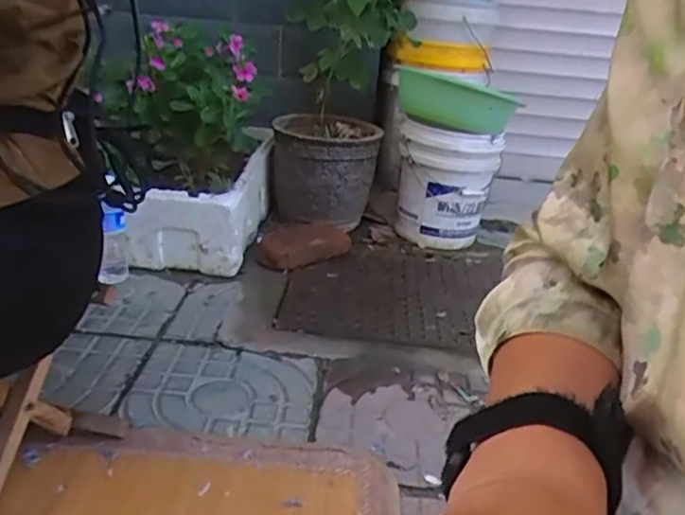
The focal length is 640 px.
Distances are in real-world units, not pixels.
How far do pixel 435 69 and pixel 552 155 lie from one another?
24.91 inches

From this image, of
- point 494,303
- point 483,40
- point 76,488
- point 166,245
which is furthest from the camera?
point 483,40

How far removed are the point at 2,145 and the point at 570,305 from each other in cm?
54.4

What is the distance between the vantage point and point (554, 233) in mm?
313

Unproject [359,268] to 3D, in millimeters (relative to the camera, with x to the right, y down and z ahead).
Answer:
(39, 26, 1522)

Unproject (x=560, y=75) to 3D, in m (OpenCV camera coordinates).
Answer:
(0.690, -0.576, 2.022)

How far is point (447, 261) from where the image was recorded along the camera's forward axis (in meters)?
1.609

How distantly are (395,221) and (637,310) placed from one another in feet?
5.017

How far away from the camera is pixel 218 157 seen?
5.223 ft

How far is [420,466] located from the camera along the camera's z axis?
91.5cm

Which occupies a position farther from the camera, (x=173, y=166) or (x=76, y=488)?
(x=173, y=166)

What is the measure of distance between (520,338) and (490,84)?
1.691m

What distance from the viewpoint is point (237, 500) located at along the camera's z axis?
32.54 inches

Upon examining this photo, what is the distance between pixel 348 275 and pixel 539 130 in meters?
0.952

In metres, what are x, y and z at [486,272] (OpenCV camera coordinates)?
(0.349, 0.035, 1.546)

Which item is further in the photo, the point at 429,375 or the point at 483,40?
the point at 483,40

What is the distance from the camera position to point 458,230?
1.645 meters

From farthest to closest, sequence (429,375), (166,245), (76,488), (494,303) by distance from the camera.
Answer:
(166,245)
(429,375)
(76,488)
(494,303)

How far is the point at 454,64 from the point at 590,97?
25.34 inches

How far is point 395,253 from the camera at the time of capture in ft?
5.336

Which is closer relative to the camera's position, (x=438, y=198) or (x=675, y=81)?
(x=675, y=81)

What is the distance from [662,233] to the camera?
0.239 meters

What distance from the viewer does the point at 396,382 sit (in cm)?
110.2
